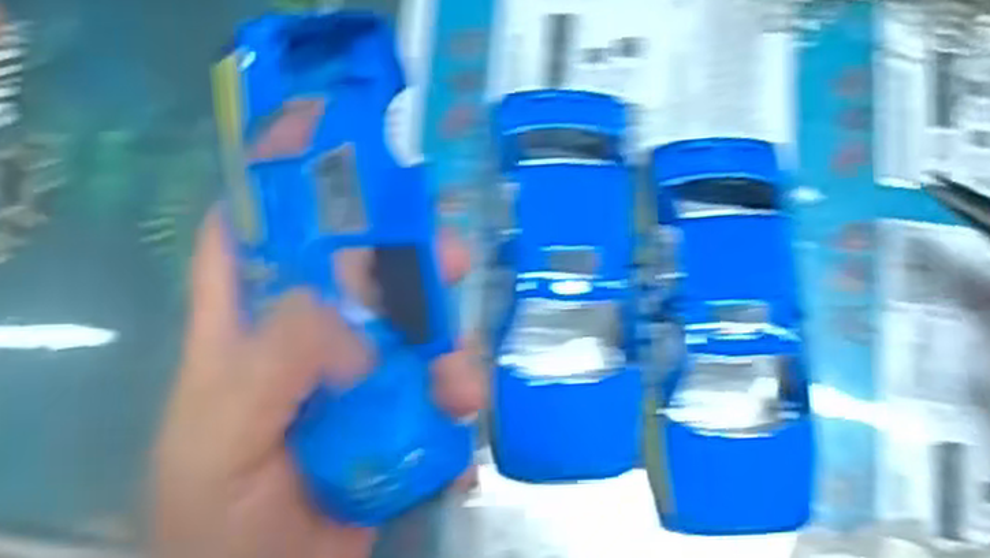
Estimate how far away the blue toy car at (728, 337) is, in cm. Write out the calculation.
Opposite edges: (730, 138), (728, 535)
Physical size ≈ 12.7 cm
Size in the image = √((730 − 728)² + (535 − 138)²) = 397 px
Focal length ≈ 1040 px
Depth = focal length × physical size ÷ size in the image = 1040 × 12.7 ÷ 397 = 33.3 cm
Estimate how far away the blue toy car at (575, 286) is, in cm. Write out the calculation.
Opposite edges: (565, 89), (565, 481)
Physical size ≈ 12.6 cm
Size in the image = 481 − 89 = 392 px
Depth = focal length × physical size ÷ size in the image = 1040 × 12.6 ÷ 392 = 33.4 cm
